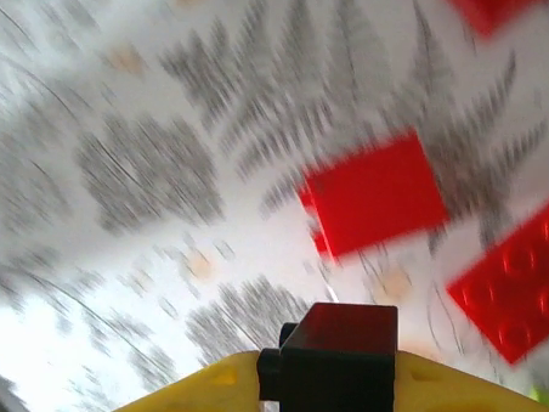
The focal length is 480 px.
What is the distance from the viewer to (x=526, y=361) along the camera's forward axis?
0.16 meters

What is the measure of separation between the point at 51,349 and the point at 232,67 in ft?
0.48

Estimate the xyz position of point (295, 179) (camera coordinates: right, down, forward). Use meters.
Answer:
(0.009, -0.011, 0.188)

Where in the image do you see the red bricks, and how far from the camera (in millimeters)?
[369, 198], 147 millimeters

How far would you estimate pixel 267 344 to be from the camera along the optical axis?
0.19 meters

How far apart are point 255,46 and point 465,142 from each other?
9.4 centimetres

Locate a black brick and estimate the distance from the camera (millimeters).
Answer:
(335,374), 76 millimeters

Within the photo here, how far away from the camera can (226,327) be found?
0.633 ft

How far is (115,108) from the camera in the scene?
0.22m

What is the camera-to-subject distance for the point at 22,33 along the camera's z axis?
239mm

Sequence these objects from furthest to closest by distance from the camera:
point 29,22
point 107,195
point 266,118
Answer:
1. point 29,22
2. point 107,195
3. point 266,118

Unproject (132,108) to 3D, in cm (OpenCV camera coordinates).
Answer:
(-6.2, -4.3, 21.5)

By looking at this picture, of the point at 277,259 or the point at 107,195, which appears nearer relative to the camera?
the point at 277,259

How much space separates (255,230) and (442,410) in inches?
5.08

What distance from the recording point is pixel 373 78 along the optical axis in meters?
0.18

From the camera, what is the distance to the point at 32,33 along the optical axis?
23.7 centimetres

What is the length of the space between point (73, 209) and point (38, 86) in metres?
0.06

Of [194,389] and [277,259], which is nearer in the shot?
[194,389]

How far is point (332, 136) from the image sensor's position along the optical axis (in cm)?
18.5
